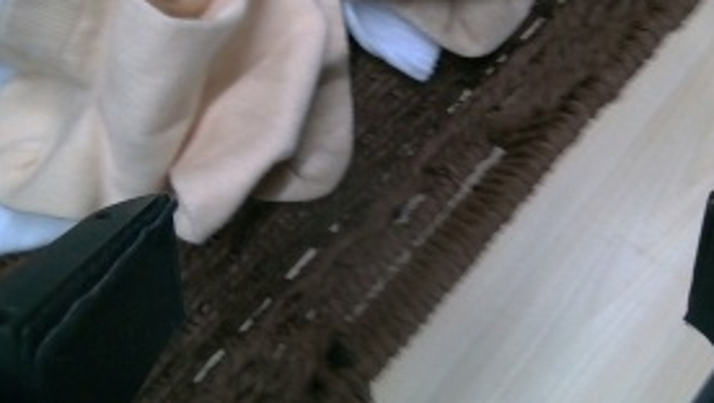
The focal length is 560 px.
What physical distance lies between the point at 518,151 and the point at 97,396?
0.112 meters

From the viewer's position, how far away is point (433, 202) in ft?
0.600

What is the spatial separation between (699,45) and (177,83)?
25.6 cm

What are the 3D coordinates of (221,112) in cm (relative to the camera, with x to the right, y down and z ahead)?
(-4.7, -3.1, 19.4)

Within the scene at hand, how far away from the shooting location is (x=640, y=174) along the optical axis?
26.8cm

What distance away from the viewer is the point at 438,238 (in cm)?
14.5

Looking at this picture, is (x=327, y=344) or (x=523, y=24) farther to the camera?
(x=523, y=24)

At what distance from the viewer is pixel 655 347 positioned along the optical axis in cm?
26.8

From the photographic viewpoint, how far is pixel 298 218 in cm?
23.1

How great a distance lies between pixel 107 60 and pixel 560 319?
214 mm

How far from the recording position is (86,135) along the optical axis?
7.30 inches

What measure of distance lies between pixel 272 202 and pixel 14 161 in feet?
0.301

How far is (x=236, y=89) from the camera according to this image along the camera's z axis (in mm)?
197

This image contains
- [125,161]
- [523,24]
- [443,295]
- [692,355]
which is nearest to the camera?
[443,295]

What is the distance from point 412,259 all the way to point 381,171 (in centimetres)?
9.3

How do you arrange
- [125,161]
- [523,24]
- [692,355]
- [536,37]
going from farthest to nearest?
[692,355], [523,24], [536,37], [125,161]

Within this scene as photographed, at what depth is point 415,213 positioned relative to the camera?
0.600 feet

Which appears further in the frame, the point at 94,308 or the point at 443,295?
the point at 443,295

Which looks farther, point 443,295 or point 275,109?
point 275,109

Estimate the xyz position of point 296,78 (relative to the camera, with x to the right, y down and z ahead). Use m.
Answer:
(-0.021, -0.043, 0.197)

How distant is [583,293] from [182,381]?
0.180 metres

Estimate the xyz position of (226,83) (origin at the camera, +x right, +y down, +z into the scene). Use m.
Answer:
(-0.045, -0.041, 0.195)

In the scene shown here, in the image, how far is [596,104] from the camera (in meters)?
0.140
